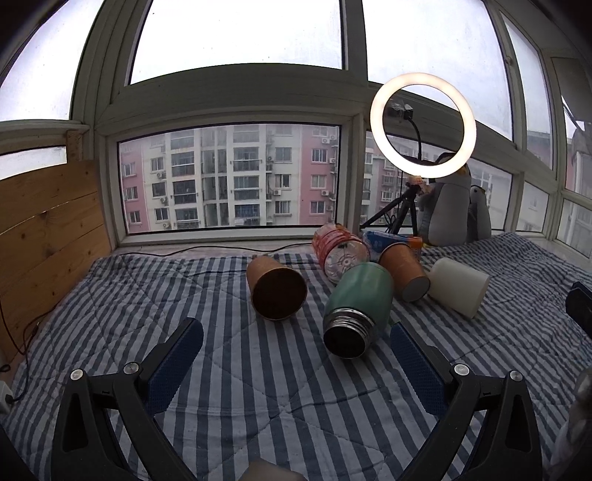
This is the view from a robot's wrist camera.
> the camera and the striped quilt at (229, 370) more than 10 cm apart?
Yes
> between the green flask at (357, 307) and the cream cup at (459, 287) which is further from camera
The cream cup
> How far is the spot at pixel (423, 215) located from the spot at pixel (327, 417)?
About 61.2 cm
> depth from camera for the tripod at (424, 124)
About 48.7 cm
> Does the spot at pixel (423, 215) lie farther from the camera than the orange paper cup at (405, 272)?
Yes
> Checking: how far is the spot at pixel (197, 249) from my camera right now?
About 52.2 cm
> I'd like the distance from the camera to the brown paper cup at (276, 287).
About 29.1 cm
> Let me know the depth of the spot at pixel (101, 244).
About 44.3 cm
